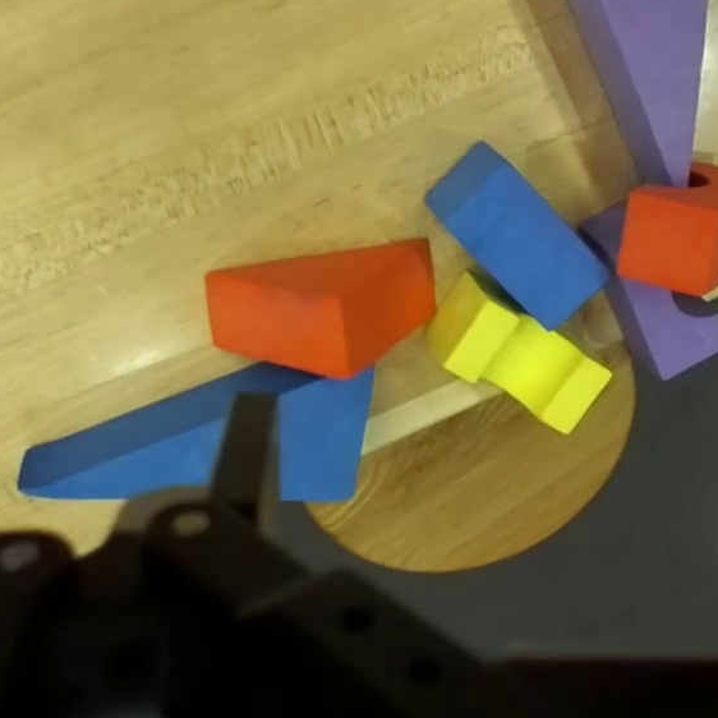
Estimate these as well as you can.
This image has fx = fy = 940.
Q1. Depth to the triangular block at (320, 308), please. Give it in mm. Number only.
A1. 384

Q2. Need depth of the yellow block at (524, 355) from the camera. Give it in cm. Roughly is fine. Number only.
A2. 42

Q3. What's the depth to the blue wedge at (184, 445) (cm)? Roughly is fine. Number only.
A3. 41

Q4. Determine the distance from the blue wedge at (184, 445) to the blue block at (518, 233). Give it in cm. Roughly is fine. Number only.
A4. 17

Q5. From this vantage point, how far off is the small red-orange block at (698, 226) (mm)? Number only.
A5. 365

